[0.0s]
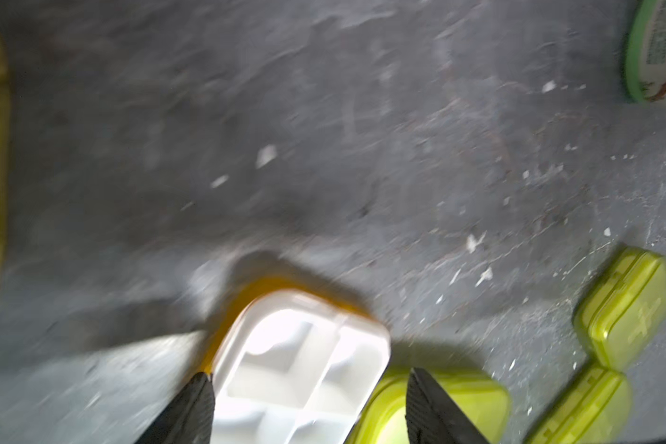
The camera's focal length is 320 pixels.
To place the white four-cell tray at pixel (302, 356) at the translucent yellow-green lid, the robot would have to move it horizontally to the right in the image.
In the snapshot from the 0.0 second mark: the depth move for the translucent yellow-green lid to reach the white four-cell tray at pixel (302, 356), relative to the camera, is closer
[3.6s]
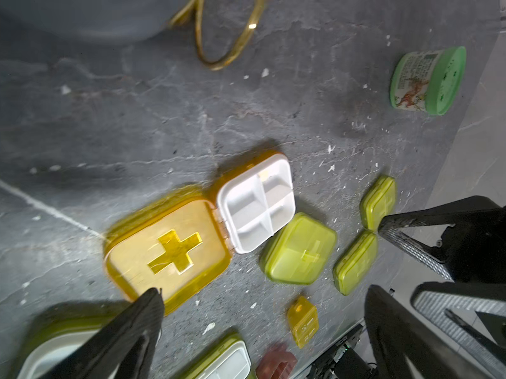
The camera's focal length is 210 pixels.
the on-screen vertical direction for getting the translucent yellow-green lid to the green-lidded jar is up
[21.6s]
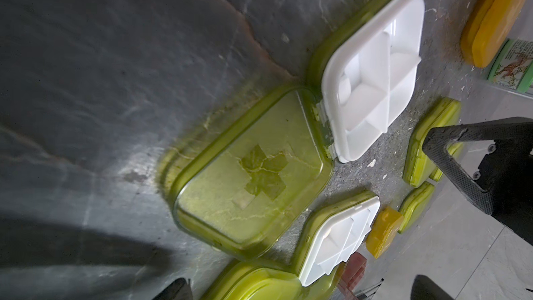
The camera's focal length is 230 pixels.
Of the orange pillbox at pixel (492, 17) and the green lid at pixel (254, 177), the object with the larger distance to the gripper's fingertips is the orange pillbox.
